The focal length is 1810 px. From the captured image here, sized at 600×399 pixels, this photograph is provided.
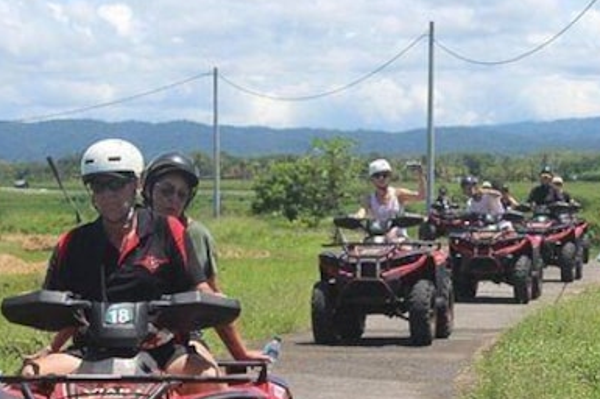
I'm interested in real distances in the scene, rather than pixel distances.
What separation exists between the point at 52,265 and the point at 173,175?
1.73 m

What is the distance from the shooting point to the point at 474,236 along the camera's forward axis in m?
26.3

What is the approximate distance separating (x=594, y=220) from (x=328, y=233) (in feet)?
28.3

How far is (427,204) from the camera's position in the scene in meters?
33.8

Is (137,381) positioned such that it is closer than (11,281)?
Yes

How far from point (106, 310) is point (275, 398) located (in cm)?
81

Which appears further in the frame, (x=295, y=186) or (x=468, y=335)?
(x=295, y=186)

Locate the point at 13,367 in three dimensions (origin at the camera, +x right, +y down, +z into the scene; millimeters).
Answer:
(-2475, 1450, 15785)

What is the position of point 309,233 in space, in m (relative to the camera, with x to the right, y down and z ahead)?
(0.28, 1.01, 54.49)

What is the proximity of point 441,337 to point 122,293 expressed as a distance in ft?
41.4

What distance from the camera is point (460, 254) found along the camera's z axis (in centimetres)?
2616

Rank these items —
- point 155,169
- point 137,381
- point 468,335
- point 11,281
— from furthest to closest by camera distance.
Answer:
point 11,281 > point 468,335 > point 155,169 > point 137,381

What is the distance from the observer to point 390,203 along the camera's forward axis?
19.6 m

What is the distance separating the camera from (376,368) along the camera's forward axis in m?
17.0

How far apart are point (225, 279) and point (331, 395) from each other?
15.5 meters

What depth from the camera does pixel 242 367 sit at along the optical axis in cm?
777

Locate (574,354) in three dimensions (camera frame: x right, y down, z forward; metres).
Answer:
(2.41, 1.36, 15.79)

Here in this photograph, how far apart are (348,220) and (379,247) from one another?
57 cm

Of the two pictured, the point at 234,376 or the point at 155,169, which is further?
the point at 155,169

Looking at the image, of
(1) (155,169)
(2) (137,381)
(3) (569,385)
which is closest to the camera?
(2) (137,381)

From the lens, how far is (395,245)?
1920 cm

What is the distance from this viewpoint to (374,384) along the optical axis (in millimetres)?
15694

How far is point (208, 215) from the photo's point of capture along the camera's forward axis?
247ft
